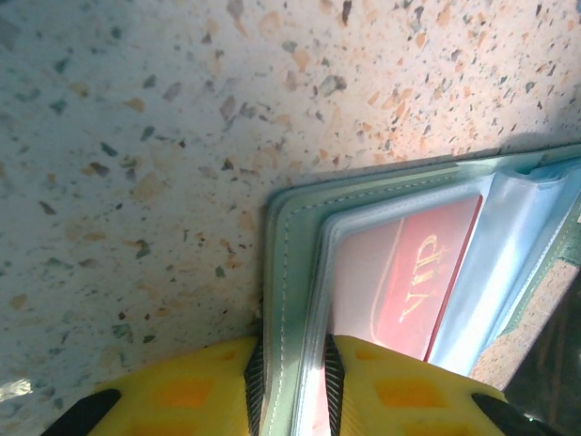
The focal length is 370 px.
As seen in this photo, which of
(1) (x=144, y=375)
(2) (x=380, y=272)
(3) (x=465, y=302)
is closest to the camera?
(1) (x=144, y=375)

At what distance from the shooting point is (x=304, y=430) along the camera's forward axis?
10.6 cm

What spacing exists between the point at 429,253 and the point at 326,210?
0.134 feet

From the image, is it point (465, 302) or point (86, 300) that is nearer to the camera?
point (86, 300)

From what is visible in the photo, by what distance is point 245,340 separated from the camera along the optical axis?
83 millimetres

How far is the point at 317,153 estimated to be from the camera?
7.3 centimetres

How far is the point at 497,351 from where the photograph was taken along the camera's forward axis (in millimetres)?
229

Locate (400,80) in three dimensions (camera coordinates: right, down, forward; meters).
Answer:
(0.023, -0.028, 0.075)

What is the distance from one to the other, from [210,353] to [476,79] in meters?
0.089

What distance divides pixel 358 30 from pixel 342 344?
0.064 metres

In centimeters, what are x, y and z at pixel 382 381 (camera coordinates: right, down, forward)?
(1.7, 3.0, 6.7)

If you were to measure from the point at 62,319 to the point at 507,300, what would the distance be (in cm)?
17.4

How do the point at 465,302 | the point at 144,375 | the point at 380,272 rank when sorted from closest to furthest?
the point at 144,375, the point at 380,272, the point at 465,302

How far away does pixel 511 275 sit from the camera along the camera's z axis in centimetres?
14.8

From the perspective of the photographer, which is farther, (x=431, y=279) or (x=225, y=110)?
(x=431, y=279)

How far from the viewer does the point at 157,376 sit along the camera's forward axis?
0.221 feet

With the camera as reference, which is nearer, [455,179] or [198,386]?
[198,386]

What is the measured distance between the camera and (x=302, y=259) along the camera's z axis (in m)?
0.078

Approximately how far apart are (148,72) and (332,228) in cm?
4.4

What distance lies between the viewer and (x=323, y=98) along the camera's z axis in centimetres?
6.7

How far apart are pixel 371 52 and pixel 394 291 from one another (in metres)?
0.061

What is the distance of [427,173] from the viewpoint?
92mm

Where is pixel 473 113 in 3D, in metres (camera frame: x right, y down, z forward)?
(0.047, -0.027, 0.094)
